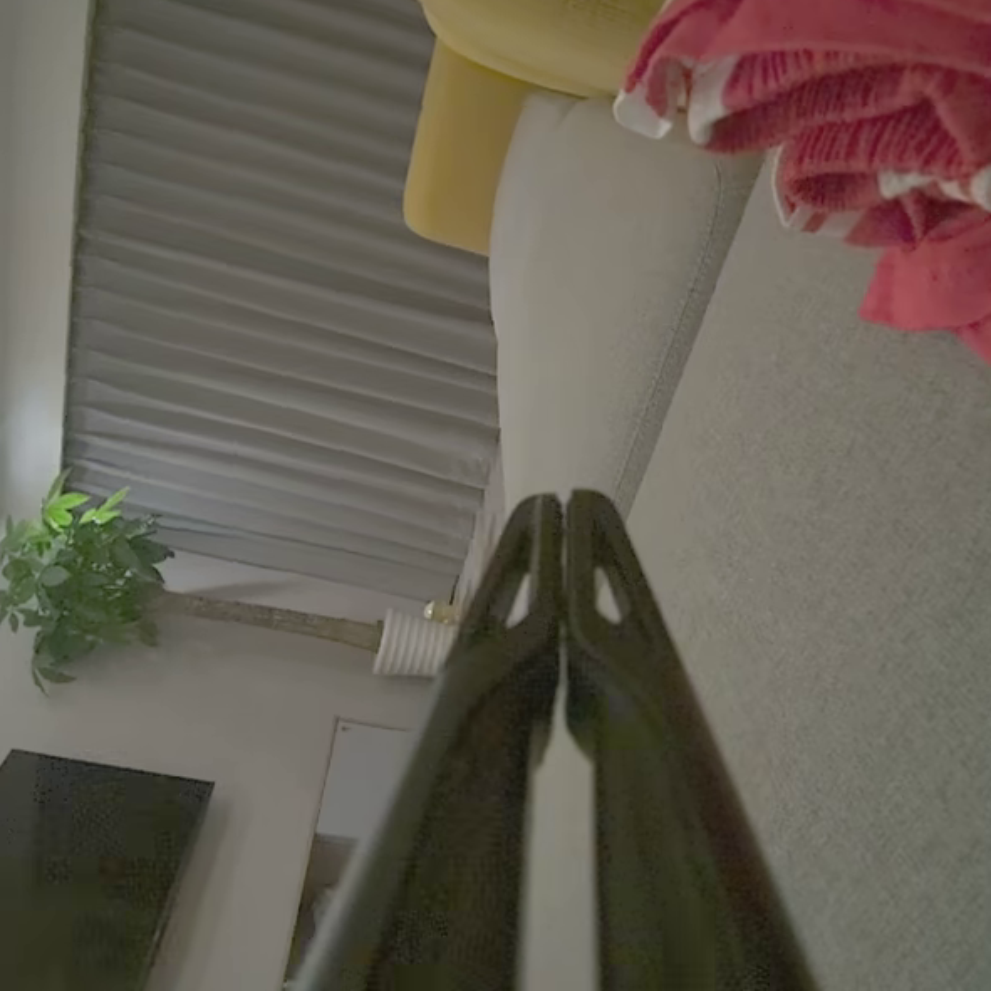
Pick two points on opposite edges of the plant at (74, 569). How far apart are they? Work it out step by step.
Actual span ≈ 67.0 cm
Opposite edges: (41, 507), (113, 643)
Span in the image = sqrt((113 - 41)^2 + (643 - 507)^2) = 154 px
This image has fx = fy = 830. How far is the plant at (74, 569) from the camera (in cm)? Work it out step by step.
Depth = focal length * actual span / span in the image = 830 * 67.0 / 154 = 361.1 cm
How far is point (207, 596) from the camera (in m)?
3.847
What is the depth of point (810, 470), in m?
0.271
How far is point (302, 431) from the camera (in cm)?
415.8
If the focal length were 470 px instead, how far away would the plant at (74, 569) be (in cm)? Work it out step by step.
Depth = focal length * actual span / span in the image = 470 * 67.0 / 154 = 204.5 cm
